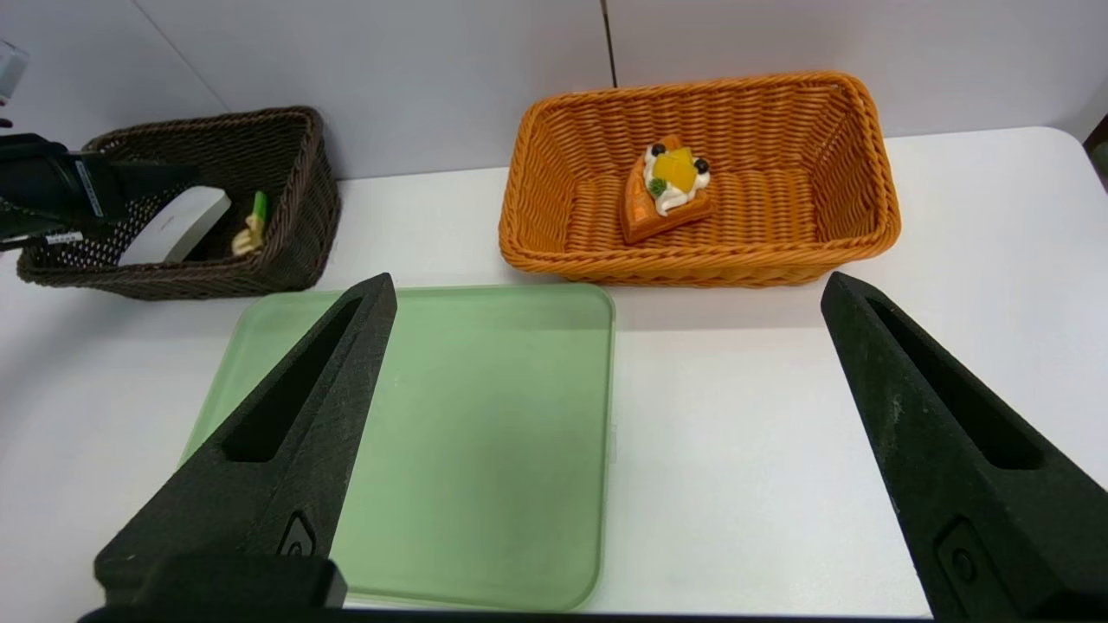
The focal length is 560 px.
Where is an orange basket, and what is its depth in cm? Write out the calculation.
Pixel: (866, 155)
Edges: (504, 200), (891, 172)
Apparent span = sqrt((891 - 504)**2 + (200 - 172)**2) = 388 px
True span ~ 29.6 cm
Distance = focal length * true span / apparent span = 560 * 29.6 / 388 = 42.7 cm
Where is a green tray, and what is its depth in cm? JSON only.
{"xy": [475, 432], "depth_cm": 46.2}
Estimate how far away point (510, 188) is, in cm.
47.7
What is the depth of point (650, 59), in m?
0.49
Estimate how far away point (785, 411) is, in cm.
42.2
